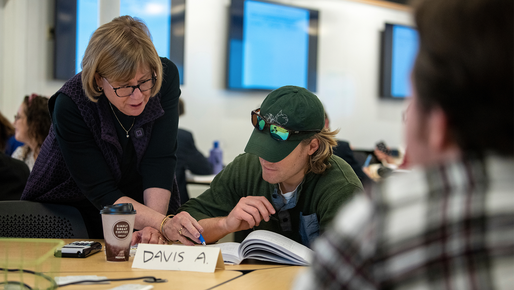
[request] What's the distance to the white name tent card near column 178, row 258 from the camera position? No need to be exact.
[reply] 178 cm
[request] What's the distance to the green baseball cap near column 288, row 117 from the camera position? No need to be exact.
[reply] 205 cm
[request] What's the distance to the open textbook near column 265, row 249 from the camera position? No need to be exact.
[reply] 184 cm
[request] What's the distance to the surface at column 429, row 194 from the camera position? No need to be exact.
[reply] 114 cm
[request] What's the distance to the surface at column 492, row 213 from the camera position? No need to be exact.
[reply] 112 cm
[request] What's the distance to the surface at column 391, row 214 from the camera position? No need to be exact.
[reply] 114 cm
